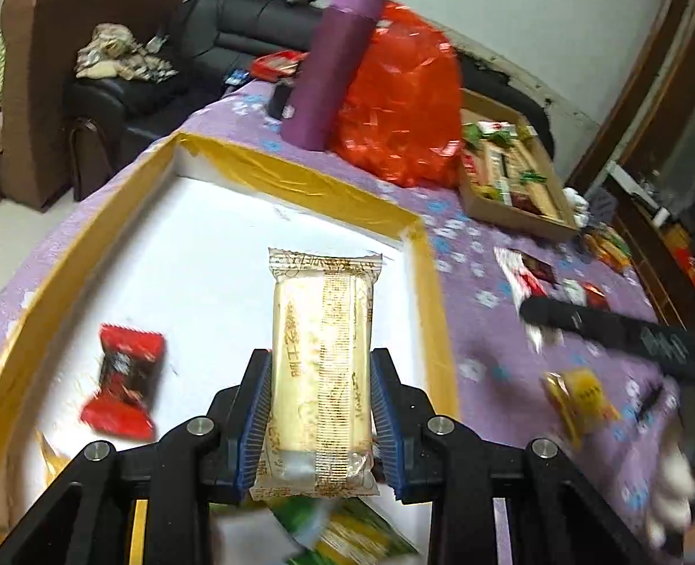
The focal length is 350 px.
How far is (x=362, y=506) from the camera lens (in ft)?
0.51

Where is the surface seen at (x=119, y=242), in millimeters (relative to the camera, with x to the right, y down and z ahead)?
(-154, -26, 204)

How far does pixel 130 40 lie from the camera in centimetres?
86.5

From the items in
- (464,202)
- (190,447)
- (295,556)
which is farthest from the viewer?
(464,202)

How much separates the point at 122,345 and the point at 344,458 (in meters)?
0.13

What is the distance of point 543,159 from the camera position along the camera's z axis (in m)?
0.54

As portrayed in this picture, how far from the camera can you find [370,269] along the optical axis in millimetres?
139

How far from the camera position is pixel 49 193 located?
98.8cm

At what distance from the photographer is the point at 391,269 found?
30.9 centimetres

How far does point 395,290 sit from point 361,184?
14.3 cm

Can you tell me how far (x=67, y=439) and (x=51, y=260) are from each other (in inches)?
4.97

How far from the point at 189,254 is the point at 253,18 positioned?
1.45m

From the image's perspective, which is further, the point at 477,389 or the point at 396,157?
the point at 396,157

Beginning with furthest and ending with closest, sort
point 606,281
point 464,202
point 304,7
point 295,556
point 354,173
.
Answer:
point 304,7 > point 606,281 > point 464,202 > point 354,173 > point 295,556

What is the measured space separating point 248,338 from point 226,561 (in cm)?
13.3

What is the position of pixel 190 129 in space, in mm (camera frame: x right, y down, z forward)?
(-174, -172, 342)

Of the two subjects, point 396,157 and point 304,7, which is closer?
point 396,157

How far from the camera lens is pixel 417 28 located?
0.34 meters

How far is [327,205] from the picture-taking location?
306mm

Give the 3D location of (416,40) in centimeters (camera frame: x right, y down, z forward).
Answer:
(8.9, -28.8, 34.8)

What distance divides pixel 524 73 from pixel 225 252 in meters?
1.88

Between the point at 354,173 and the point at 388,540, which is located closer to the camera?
the point at 388,540

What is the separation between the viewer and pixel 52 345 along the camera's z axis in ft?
0.46
